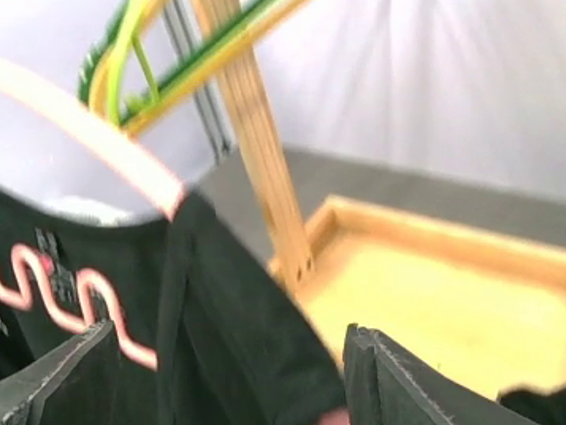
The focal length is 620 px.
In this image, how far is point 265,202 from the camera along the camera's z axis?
2.333 feet

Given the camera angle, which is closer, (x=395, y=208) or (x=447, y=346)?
(x=447, y=346)

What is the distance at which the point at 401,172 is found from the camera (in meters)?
0.95

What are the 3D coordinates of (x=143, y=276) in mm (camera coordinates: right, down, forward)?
(-51, 24, 224)

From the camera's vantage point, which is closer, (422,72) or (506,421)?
(506,421)

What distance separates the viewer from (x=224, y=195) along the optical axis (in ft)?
3.34

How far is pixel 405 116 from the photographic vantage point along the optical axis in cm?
89.8

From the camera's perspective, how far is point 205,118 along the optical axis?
1.14 meters

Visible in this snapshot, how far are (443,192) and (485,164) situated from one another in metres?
0.07

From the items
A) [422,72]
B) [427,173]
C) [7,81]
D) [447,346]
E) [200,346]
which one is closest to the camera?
[200,346]

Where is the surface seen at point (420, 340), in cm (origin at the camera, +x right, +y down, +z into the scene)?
(15.4, 14.4, 69.6)

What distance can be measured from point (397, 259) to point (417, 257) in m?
0.03

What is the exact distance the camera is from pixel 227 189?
1.03 m

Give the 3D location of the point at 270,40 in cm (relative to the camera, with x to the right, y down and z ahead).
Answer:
(-2.1, -25.8, 96.6)

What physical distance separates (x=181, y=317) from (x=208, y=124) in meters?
0.98

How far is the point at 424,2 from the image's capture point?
77.5cm

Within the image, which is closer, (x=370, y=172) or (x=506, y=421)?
(x=506, y=421)

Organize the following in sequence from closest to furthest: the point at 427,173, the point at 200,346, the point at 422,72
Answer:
1. the point at 200,346
2. the point at 422,72
3. the point at 427,173

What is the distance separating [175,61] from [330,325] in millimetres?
565

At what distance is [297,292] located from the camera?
79.8cm

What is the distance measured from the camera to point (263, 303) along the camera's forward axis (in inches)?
7.14

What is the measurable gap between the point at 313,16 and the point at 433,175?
28.2 centimetres

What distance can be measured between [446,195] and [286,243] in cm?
26.4
